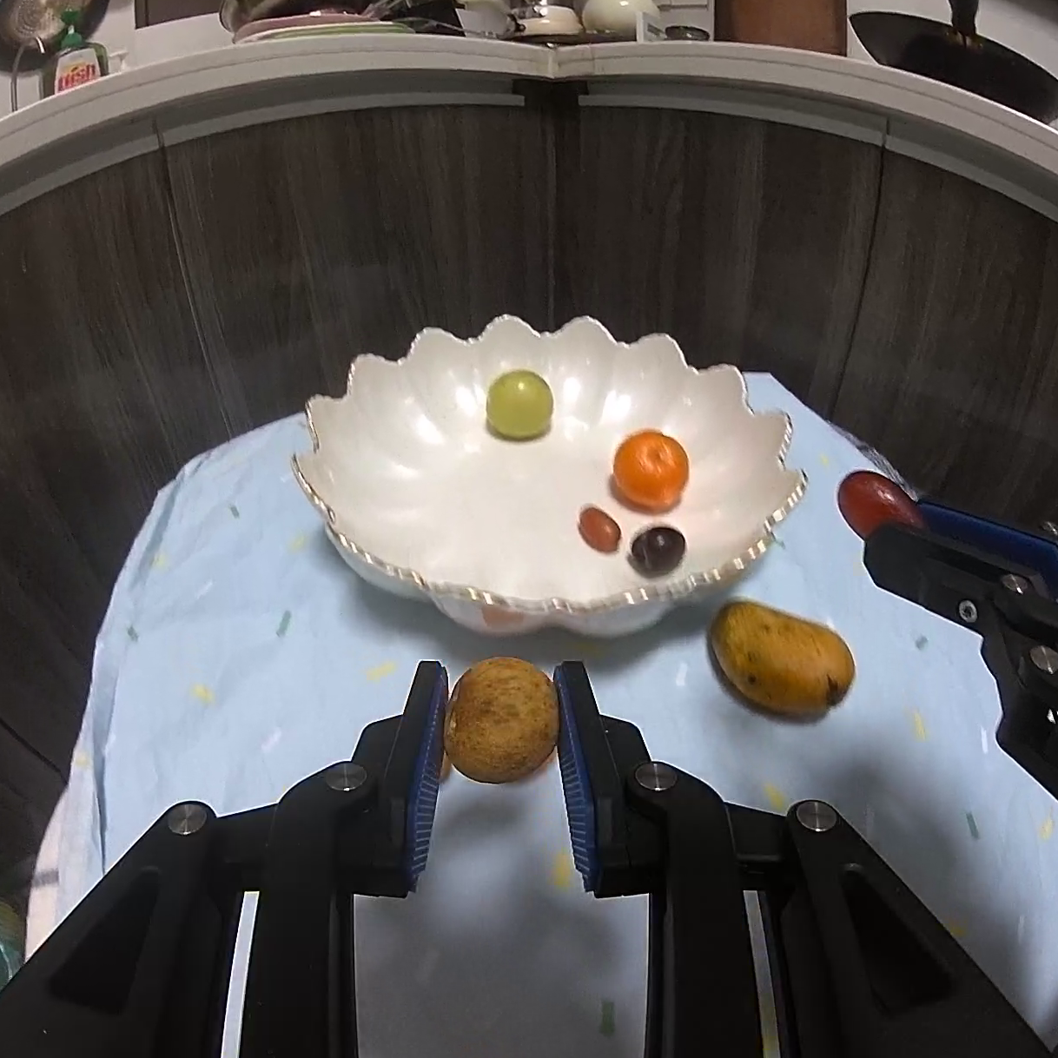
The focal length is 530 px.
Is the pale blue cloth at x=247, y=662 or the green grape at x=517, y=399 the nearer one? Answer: The pale blue cloth
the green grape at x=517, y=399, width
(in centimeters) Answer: 4.5 centimeters
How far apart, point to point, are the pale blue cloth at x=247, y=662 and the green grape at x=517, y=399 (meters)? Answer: 0.234 meters
